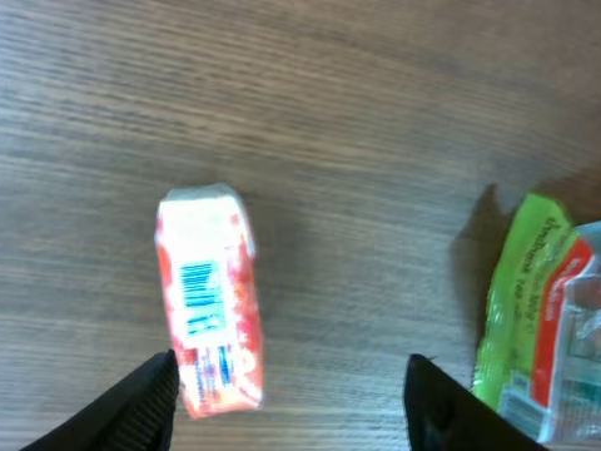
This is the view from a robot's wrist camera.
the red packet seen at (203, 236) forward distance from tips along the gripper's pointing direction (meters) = 0.039
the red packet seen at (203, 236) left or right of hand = left
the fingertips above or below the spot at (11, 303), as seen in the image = below
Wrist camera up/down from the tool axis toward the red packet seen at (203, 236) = up
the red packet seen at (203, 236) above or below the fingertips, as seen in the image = above
